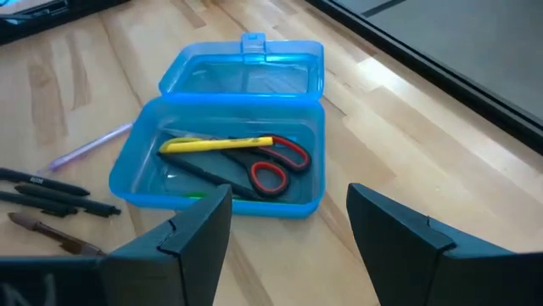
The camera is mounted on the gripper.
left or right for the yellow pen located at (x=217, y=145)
Left.
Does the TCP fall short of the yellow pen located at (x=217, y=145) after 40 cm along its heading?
No.
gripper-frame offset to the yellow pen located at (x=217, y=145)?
7.0 cm to the left, 4.8 cm down, 20.2 cm forward.
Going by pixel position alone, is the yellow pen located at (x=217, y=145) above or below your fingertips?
Above.
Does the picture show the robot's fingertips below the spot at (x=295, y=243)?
No.
